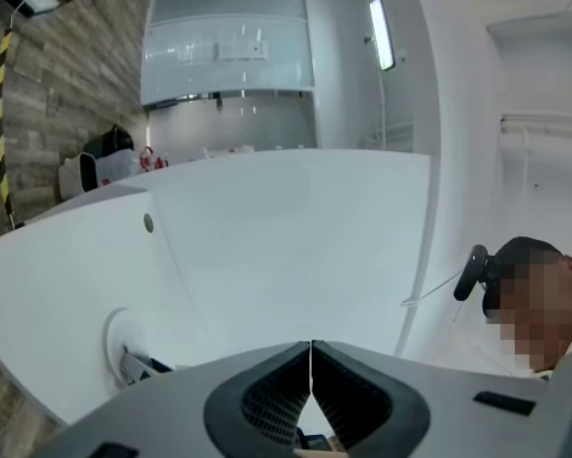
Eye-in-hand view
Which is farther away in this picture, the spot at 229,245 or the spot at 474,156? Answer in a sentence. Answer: The spot at 474,156 is the farther one.
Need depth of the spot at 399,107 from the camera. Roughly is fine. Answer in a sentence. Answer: It's 195 centimeters away.
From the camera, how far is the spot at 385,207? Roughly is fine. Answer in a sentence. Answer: That's 89 centimeters.
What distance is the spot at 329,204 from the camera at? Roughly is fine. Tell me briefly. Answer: Close to 80 centimeters.
